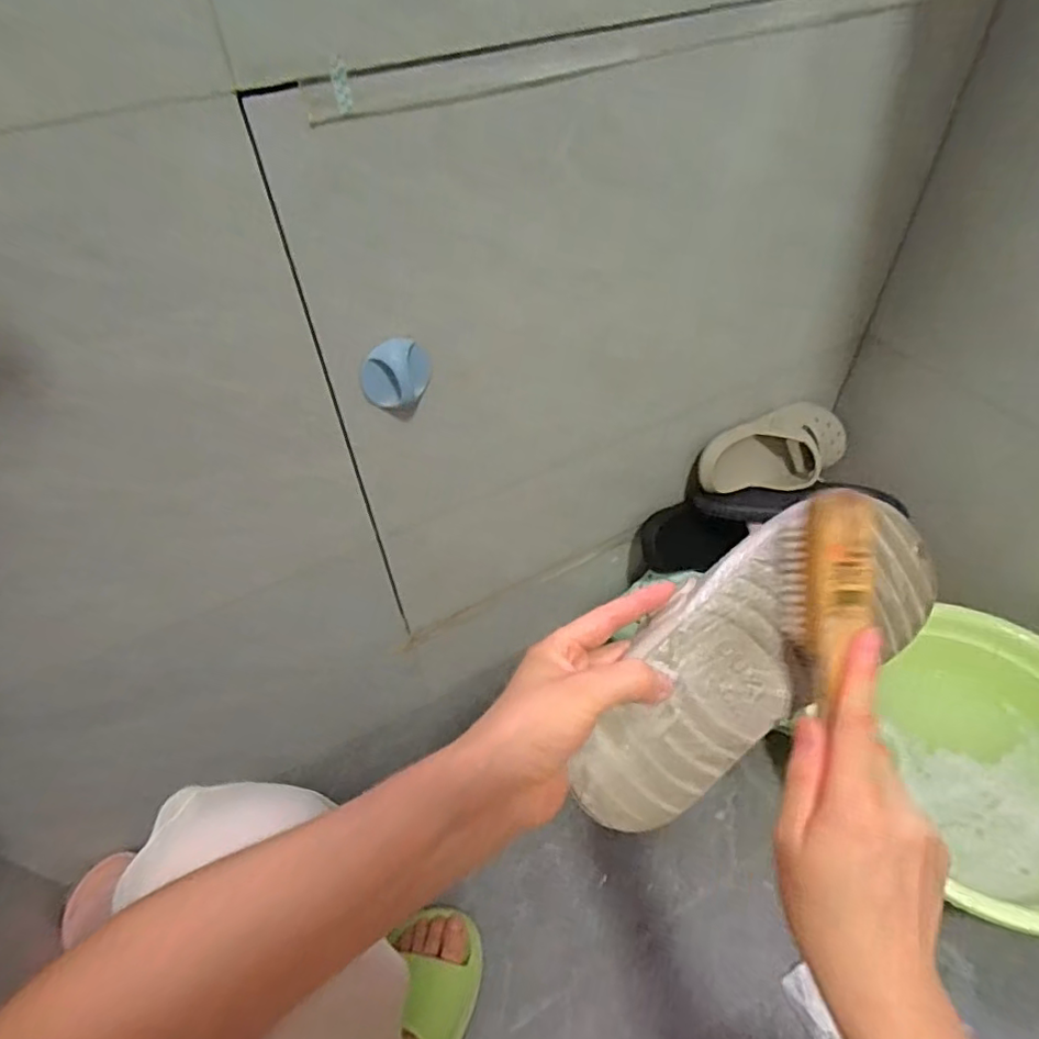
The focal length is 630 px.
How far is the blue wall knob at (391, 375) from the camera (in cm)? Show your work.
Edge pixels: (395, 337), (395, 413)
Actual size ≈ 6.3 cm
Apparent size = 413 − 337 = 76 px
Distance = focal length × actual size ÷ apparent size = 630 × 6.3 ÷ 76 = 52.2 cm
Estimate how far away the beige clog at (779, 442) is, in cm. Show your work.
Edge pixels: (698, 486), (843, 425)
Actual size ≈ 21.1 cm
Apparent size = √((843 − 698)² + (486 − 425)²) = 157 px
Distance = focal length × actual size ÷ apparent size = 630 × 21.1 ÷ 157 = 84.7 cm
